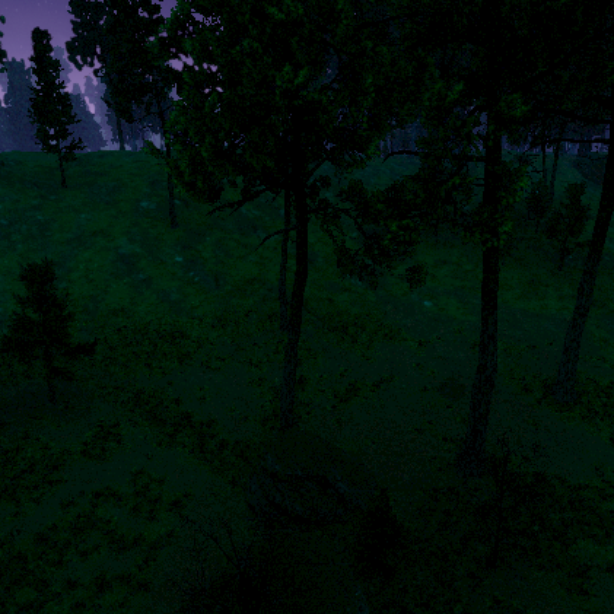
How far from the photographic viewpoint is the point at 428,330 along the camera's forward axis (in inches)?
1492

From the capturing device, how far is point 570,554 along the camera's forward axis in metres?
19.0

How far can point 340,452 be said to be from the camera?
24183 mm

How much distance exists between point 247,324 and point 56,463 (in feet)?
58.5

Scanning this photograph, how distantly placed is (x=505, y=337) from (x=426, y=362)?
738 centimetres

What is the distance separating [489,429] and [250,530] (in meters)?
14.7

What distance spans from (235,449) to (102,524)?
7.21m

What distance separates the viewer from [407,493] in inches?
896

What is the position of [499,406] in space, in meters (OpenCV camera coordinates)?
(11.94, 6.11, 28.88)

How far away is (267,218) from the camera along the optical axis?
184ft

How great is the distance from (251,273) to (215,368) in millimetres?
14333

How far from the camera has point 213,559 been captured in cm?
1948

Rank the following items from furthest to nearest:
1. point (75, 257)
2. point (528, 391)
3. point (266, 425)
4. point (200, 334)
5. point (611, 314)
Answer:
point (75, 257), point (611, 314), point (200, 334), point (528, 391), point (266, 425)

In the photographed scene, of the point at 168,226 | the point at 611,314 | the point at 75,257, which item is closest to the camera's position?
the point at 611,314

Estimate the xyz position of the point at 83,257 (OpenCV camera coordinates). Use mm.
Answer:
(-21116, -4738, 44486)

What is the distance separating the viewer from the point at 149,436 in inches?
1048

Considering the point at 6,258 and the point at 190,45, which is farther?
the point at 6,258

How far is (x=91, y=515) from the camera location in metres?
21.0

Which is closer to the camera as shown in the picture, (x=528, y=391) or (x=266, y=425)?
(x=266, y=425)

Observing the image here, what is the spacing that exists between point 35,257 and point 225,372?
24.0 m

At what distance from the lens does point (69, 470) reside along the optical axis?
23.7 meters

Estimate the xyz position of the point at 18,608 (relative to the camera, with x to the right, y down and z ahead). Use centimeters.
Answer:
(-1037, 1085, 1729)

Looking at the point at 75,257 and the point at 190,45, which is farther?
the point at 75,257
